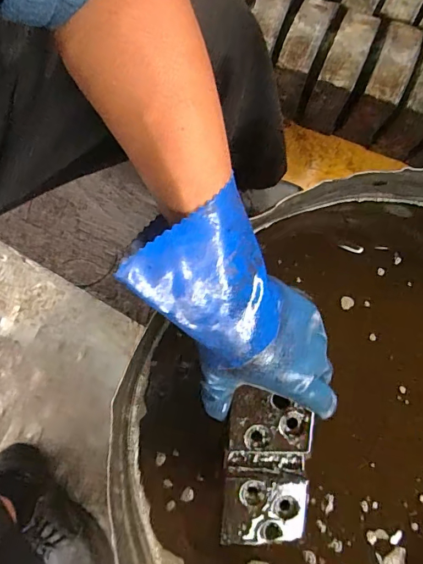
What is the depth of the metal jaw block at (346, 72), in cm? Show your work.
Edges: (363, 14), (315, 130)
Actual span ≈ 23.6 cm
Span in the image = √((363 − 315)² + (130 − 14)²) = 126 px
Focal length ≈ 420 px
Depth = focal length × actual span / span in the image = 420 × 23.6 / 126 = 78.7 cm
